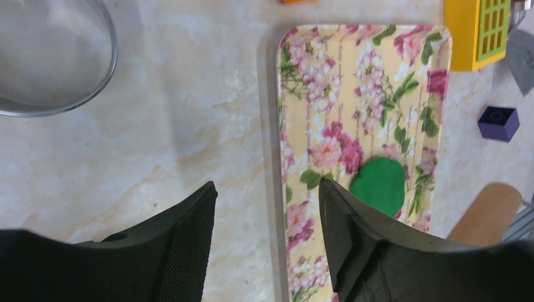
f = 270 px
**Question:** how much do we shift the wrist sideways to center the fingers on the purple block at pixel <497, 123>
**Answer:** 0.305 m to the right

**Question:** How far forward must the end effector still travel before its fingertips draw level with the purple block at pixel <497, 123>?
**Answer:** 0.182 m

